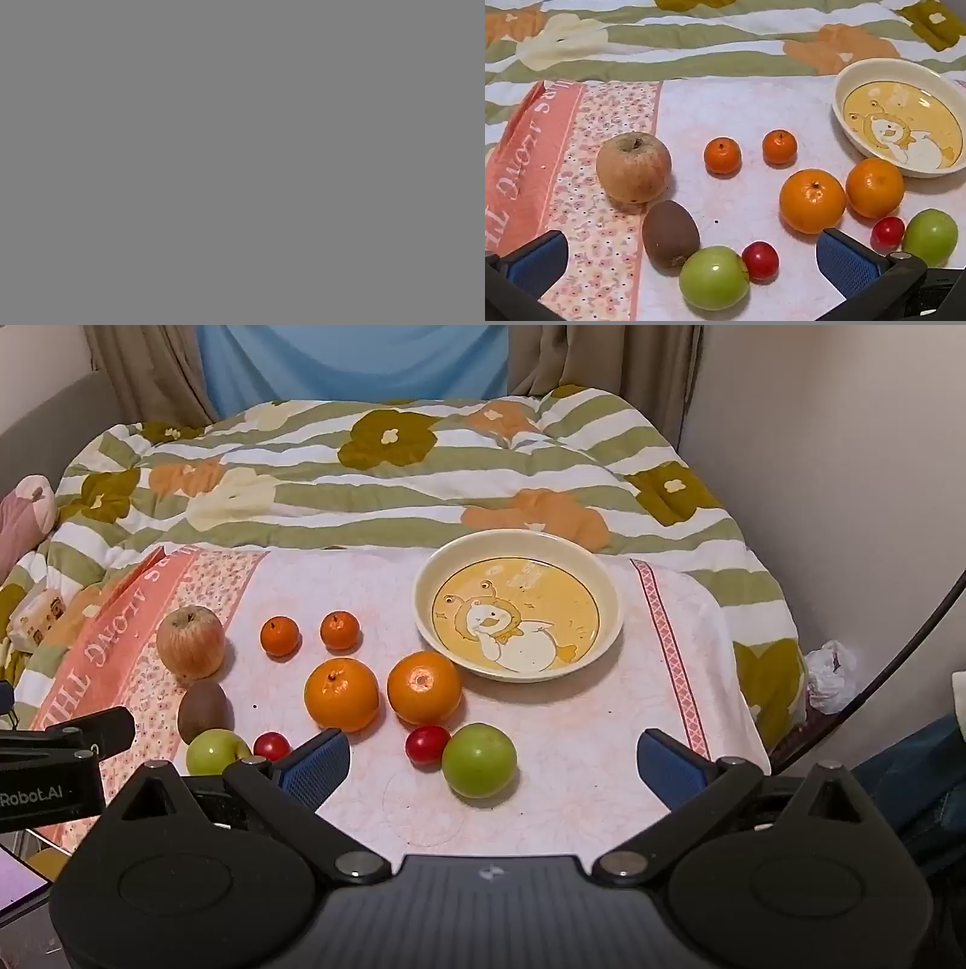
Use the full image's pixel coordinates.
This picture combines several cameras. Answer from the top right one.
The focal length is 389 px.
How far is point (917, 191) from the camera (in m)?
0.359
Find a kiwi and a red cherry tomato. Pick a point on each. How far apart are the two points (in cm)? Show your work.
Kiwi: at (670, 234), depth ~ 32.0 cm
Red cherry tomato: at (761, 260), depth ~ 30.7 cm
Offset in the image plane ~ 7.8 cm
Depth offset = 32.0 - 30.7 = 1.3 cm
Total distance = sqrt(offset in the image plane**2 + depth offset**2) = sqrt(7.8**2 + 1.3**2) = 7.9 cm
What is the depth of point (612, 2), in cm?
103.9
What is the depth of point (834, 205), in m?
0.320
